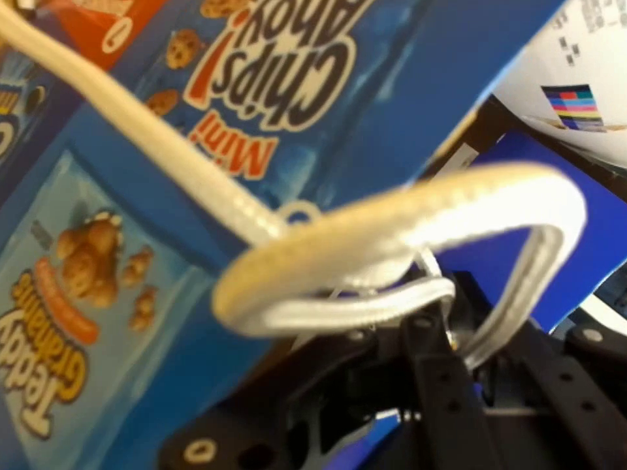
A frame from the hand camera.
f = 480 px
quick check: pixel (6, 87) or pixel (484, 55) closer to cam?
pixel (484, 55)
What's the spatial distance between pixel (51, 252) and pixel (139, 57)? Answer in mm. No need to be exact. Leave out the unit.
73
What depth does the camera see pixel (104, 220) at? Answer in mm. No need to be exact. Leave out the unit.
151
